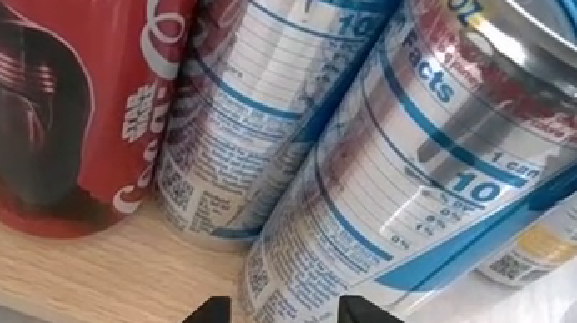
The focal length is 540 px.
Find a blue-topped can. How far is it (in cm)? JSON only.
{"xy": [549, 50], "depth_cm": 8.4}
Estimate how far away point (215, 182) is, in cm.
16.7
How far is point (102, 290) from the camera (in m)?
0.18
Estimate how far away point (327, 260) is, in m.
0.14
